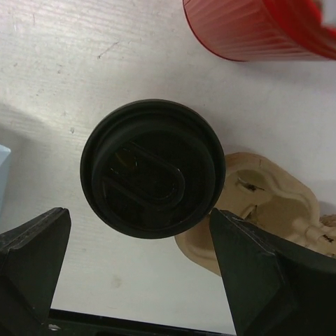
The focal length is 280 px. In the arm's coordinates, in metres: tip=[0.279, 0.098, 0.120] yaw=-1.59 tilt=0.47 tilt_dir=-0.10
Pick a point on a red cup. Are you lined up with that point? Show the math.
Red cup: at (254, 28)
Where the gripper would land: (135, 193)
Offset right in the image ≈ 0.054 m
Offset up in the image ≈ 0.086 m
Image right, in the arm's axes = (cos(yaw), sin(yaw)) = (cos(-1.59), sin(-1.59)) = (-0.019, -1.000)
Image up, in the arm's axes = (-sin(yaw), cos(yaw)) = (1.000, -0.019)
Move = offset right × image right + offset up × image up = 0.054 × (-0.019, -1.000) + 0.086 × (1.000, -0.019) = (0.085, -0.056) m
Target = tip + move = (0.279, 0.098) + (0.085, -0.056) = (0.364, 0.042) m
Distance to move = √(0.085² + (-0.056)²) = 0.102 m
Lined up (within 0.02 m)? 0.102 ≥ 0.02, so no
